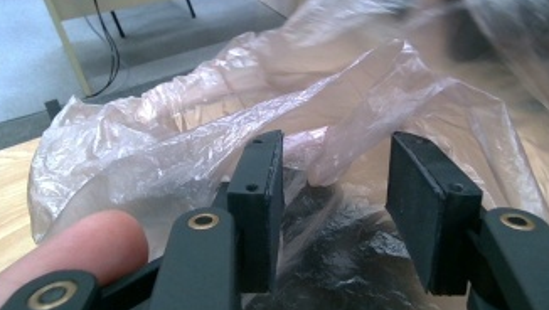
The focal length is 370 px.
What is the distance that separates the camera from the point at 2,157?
402mm

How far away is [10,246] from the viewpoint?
32.4cm

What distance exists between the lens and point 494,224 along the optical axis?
0.063 metres

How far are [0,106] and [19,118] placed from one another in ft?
0.436

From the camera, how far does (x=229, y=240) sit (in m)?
0.062

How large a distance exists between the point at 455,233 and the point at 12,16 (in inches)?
105.13

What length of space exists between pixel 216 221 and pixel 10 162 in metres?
0.418

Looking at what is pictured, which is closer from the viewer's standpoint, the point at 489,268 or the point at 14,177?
the point at 489,268

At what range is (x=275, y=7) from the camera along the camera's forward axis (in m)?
2.195

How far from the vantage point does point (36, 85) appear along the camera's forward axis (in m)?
1.639

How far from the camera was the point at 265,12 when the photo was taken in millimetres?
2172

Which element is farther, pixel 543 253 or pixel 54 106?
pixel 54 106

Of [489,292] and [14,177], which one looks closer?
[489,292]

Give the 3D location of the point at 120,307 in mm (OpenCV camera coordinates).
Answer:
(-26, 26, 64)

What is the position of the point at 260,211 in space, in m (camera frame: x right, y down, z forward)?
(-0.003, 0.011, 0.071)

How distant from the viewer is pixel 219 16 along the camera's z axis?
2151 millimetres

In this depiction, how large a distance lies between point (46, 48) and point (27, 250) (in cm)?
190.1
